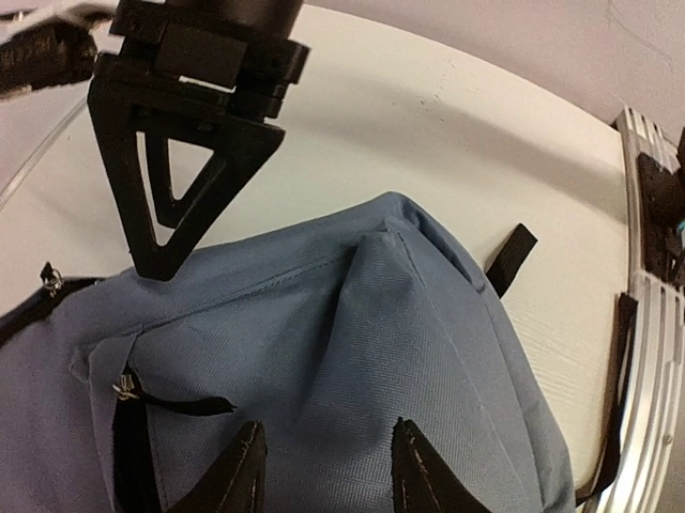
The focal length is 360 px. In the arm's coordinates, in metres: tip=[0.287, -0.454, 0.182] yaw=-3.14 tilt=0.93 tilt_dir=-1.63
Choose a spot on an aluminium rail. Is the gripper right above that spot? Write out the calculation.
Aluminium rail: at (642, 353)
Where the gripper would land: (325, 431)
Offset right in the picture: about 0.330 m
Offset up in the picture: about 0.033 m
Picture right, in the arm's axes = (cos(yaw), sin(yaw)) = (cos(-3.14), sin(-3.14)) = (-1.000, -0.002)
Picture up, in the arm's axes = (-sin(yaw), cos(yaw)) = (0.002, -1.000)
Move = offset right * picture right + offset up * picture up = 0.330 * (-1.000, -0.002) + 0.033 * (0.002, -1.000) = (-0.330, -0.034) m
Goal = tip + move = (0.287, -0.454) + (-0.330, -0.034) = (-0.043, -0.488) m
Distance to move = sqrt((-0.330)^2 + (-0.034)^2) = 0.332 m
Lined up (within 0.02 m)? 0.332 >= 0.02, so no
